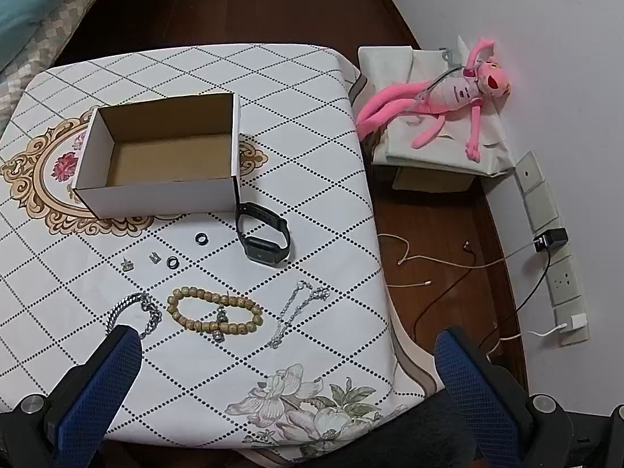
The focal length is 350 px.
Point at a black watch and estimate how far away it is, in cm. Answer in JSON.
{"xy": [260, 250], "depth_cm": 34.8}
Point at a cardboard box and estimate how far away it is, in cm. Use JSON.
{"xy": [166, 155], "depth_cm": 41.9}
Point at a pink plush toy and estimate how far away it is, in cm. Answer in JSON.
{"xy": [465, 87], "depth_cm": 73.9}
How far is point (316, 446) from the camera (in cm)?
30.5
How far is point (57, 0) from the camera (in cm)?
53.0
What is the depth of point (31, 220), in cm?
37.0
